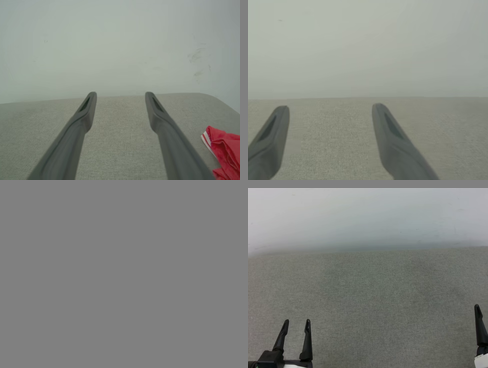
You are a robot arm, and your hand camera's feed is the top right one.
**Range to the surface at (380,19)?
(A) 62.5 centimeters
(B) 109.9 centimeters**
(A) 62.5 centimeters

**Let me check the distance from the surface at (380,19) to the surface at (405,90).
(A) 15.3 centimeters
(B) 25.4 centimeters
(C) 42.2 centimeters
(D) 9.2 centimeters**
(B) 25.4 centimeters

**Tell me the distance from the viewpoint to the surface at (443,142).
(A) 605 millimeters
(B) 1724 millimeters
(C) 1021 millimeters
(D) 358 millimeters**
(D) 358 millimeters

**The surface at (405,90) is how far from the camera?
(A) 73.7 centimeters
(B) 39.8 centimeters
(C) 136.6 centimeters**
(A) 73.7 centimeters

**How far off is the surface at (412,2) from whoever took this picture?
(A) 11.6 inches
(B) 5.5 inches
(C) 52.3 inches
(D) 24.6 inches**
(D) 24.6 inches

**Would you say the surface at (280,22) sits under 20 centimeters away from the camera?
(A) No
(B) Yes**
(A) No

